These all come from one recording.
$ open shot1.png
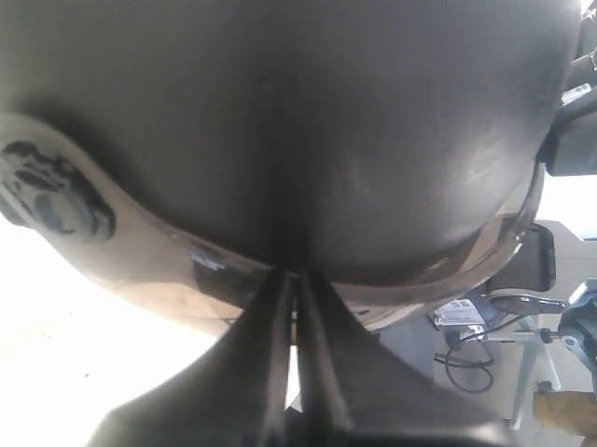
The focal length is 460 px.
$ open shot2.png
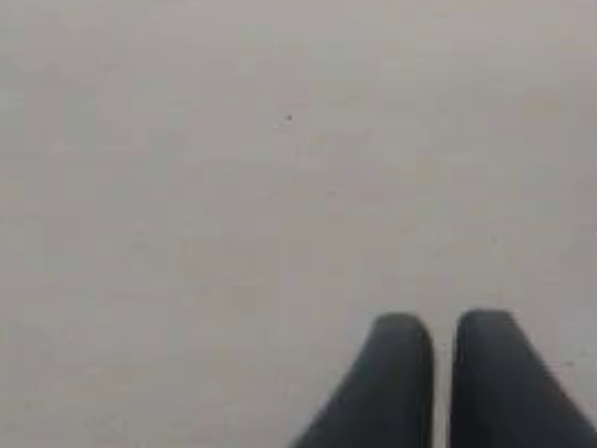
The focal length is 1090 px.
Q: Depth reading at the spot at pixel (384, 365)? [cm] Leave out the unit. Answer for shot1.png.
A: 7.2
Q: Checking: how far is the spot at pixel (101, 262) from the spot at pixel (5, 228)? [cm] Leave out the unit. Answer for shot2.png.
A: 4.0
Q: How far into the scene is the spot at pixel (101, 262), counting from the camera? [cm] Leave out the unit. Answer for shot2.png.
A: 41.7
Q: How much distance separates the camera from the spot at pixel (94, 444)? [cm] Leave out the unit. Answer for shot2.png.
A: 35.1
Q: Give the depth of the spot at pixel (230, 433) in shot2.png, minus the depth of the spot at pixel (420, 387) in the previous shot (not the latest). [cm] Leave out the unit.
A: 29.1
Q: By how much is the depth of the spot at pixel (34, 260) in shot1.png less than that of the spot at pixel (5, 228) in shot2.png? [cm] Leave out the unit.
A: 5.8
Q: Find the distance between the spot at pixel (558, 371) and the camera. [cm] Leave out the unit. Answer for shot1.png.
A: 172.9
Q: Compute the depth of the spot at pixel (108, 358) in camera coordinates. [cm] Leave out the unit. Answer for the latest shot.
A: 38.0
